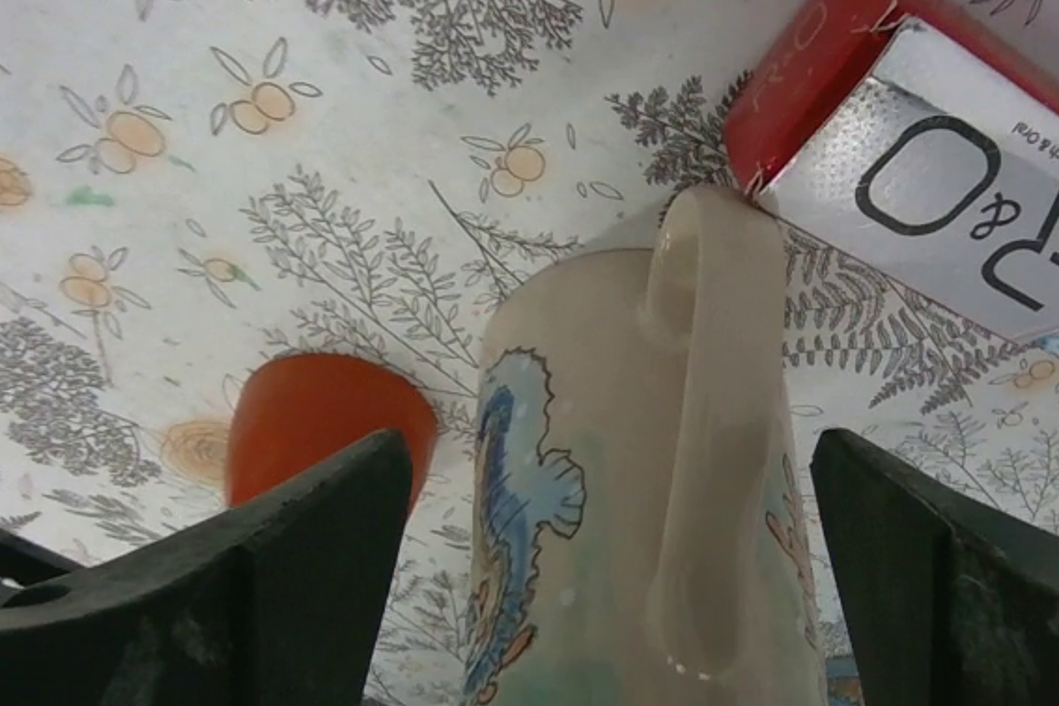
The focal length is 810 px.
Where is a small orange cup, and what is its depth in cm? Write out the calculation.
Location: (324, 398)
Edges: (230, 429), (436, 429)
Apparent size = 436 − 230 = 206 px
Actual size ≈ 6.2 cm
Distance from the camera = focal length × actual size / apparent size = 810 × 6.2 / 206 = 24.4 cm
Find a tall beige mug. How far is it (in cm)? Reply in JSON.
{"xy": [649, 673], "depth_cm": 14.6}
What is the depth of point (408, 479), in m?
0.15
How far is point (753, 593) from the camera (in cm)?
15.3
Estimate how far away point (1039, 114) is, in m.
0.15
